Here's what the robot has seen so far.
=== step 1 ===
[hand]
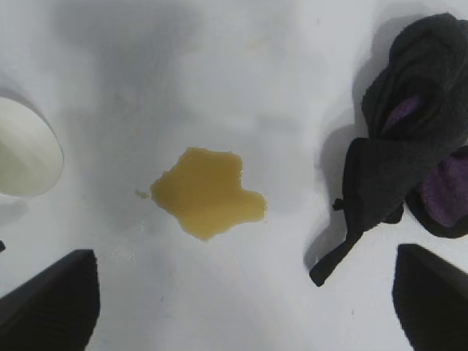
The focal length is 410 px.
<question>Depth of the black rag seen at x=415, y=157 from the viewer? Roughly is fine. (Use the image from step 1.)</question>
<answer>About 20 cm.</answer>
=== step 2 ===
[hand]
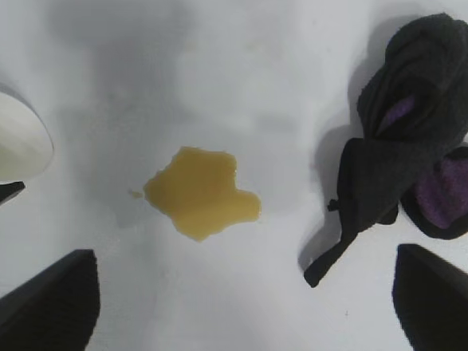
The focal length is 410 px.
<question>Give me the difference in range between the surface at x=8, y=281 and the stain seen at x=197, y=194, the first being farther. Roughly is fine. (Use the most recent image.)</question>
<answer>About 5 cm.</answer>
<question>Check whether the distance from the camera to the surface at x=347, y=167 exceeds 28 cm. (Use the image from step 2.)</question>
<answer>No.</answer>
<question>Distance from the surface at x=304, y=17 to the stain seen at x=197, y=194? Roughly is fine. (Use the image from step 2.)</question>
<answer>About 13 cm.</answer>
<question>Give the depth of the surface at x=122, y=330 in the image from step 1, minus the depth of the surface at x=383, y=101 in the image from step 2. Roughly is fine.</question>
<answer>10 cm.</answer>
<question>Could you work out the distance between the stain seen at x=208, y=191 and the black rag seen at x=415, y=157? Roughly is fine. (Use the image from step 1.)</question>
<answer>About 13 cm.</answer>
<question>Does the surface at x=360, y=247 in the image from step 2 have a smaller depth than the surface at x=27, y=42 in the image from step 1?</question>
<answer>Yes.</answer>
